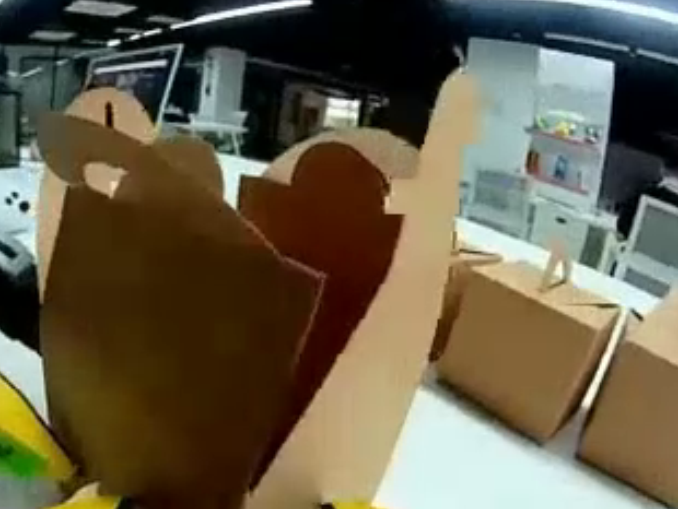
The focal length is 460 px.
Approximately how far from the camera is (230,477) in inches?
3.28

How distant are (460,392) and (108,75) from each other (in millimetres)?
842

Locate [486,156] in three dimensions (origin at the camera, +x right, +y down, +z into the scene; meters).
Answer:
(1.734, -1.121, 5.061)

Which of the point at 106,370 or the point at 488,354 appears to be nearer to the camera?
the point at 106,370

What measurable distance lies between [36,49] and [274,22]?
10.631 feet

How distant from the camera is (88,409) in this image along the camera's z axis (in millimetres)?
110

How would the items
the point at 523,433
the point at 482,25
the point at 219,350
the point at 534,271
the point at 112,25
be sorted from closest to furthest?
the point at 219,350, the point at 523,433, the point at 534,271, the point at 482,25, the point at 112,25

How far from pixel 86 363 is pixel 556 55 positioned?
4.459 meters

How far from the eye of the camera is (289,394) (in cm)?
7.9

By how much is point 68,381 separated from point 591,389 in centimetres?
39.3

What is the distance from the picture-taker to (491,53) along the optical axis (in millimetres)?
4894

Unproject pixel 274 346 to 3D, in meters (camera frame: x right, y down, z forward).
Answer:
(-0.011, 0.016, 0.078)

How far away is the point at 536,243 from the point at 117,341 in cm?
323.6

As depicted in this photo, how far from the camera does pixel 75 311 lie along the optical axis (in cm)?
10.7

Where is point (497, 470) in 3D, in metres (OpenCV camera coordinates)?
(0.096, 0.117, 0.230)

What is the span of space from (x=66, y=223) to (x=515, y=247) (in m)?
0.921

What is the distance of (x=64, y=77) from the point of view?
194.54 inches

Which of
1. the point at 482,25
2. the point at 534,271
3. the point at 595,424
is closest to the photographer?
the point at 595,424

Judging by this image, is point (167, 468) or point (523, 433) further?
point (523, 433)

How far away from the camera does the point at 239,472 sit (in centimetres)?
8.2

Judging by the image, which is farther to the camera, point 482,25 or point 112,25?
point 112,25

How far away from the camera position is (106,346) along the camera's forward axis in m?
0.102

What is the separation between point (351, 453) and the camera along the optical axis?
0.366ft
